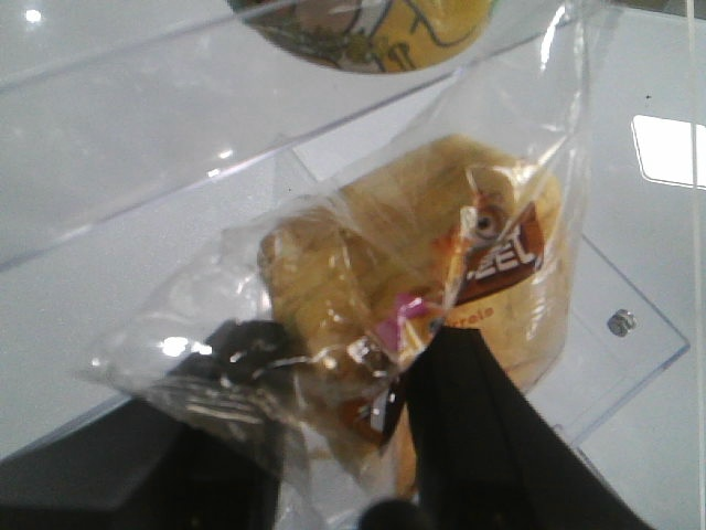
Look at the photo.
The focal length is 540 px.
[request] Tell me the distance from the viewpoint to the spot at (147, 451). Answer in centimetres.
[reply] Approx. 7.3 cm
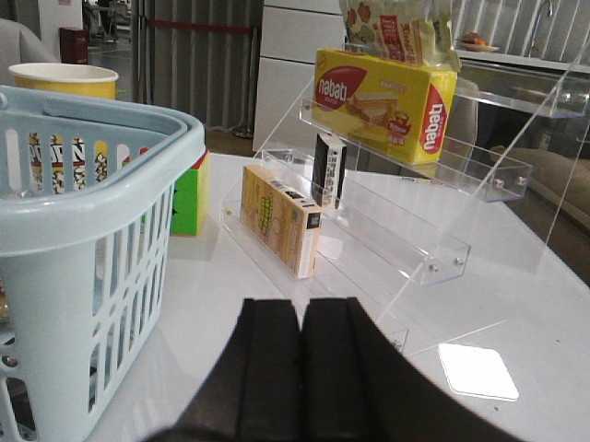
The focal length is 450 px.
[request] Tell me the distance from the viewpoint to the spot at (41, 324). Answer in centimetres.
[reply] Approx. 22.4 cm
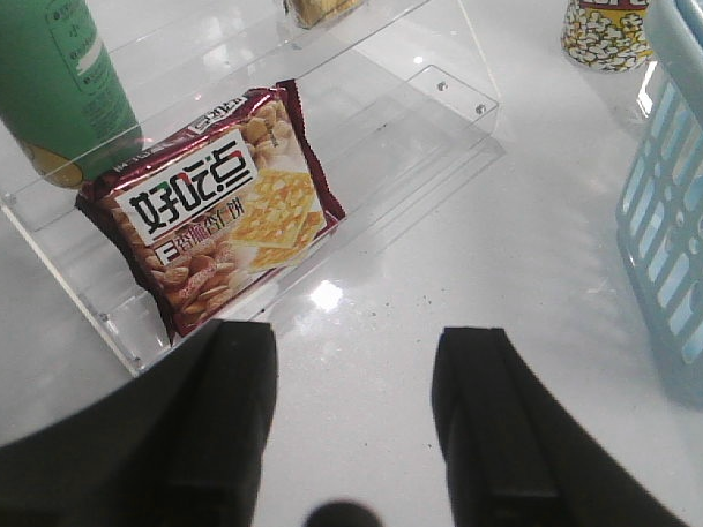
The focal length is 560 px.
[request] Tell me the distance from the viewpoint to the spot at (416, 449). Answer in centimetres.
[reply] Approx. 34.8 cm
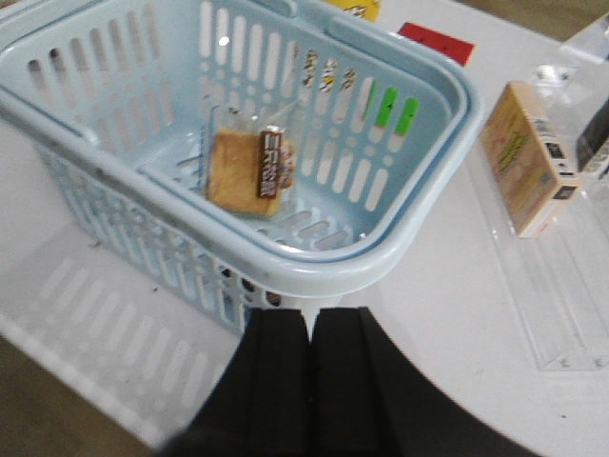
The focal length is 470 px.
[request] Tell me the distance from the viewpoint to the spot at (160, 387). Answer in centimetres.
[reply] Approx. 36.5 cm
